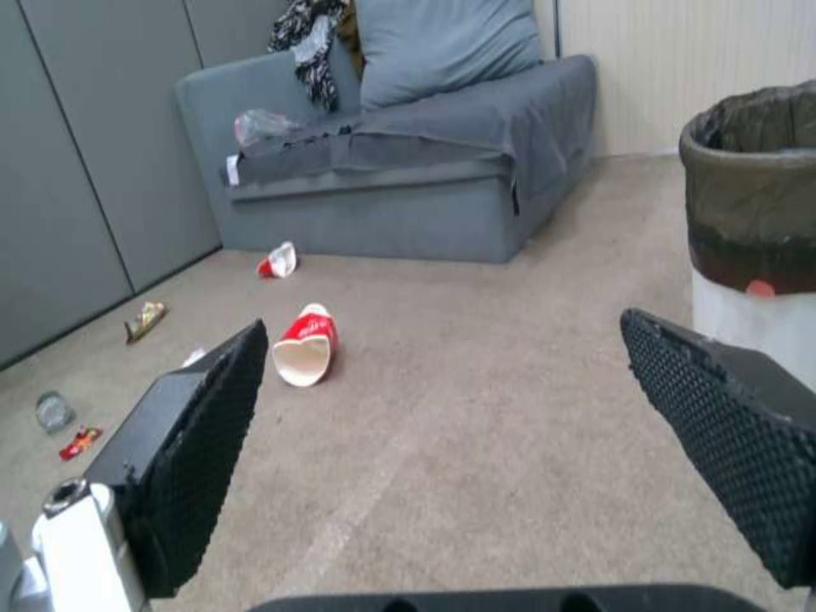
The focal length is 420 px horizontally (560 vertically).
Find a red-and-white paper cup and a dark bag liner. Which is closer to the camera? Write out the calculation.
Red-and-white paper cup: pixel (304, 351), depth ≈ 77.6 cm
Dark bag liner: pixel (740, 138), depth ≈ 55.5 cm
Compare the depths: 55.5 < 77.6
Answer: dark bag liner
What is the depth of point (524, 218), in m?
1.087
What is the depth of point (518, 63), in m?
1.433
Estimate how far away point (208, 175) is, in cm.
175.5
